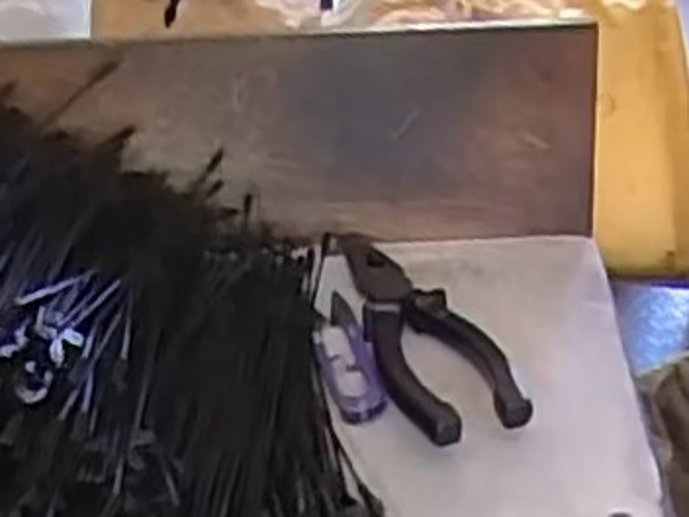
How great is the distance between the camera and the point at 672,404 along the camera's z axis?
0.816 metres

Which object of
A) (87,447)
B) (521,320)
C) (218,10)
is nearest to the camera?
(87,447)

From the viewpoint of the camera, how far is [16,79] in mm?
610

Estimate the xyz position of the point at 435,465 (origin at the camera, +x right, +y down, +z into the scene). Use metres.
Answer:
(0.035, 0.079, 0.473)

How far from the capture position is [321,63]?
0.604 meters

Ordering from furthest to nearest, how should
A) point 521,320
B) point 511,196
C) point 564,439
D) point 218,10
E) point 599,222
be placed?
point 599,222
point 218,10
point 511,196
point 521,320
point 564,439

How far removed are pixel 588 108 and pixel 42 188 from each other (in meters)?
0.265

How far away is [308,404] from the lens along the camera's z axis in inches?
19.41

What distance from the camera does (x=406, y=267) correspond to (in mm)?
613

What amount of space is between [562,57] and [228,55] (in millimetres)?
164

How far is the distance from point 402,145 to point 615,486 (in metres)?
0.231

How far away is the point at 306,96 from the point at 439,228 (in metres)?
0.098

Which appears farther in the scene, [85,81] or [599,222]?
[599,222]

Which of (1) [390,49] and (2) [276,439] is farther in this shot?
(1) [390,49]

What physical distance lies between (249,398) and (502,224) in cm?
20.3

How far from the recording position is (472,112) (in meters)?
0.610

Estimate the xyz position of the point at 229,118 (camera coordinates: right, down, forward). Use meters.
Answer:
(-0.057, -0.070, 0.616)

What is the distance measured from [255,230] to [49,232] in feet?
0.436

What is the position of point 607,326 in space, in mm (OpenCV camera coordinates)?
(119, 31, 552)

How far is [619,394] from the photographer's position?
49.9cm

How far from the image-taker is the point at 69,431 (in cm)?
42.1

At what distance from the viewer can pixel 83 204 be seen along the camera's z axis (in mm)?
559
